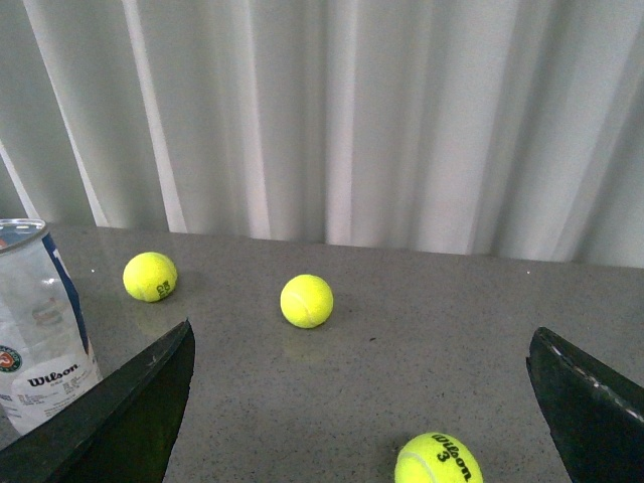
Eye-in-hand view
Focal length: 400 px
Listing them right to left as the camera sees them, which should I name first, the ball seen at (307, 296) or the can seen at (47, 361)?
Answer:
the ball
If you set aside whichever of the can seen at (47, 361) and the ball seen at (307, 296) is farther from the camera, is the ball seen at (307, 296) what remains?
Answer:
no
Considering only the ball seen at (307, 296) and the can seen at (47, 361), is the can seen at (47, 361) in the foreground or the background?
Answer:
the foreground
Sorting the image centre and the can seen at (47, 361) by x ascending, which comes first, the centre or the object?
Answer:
the object
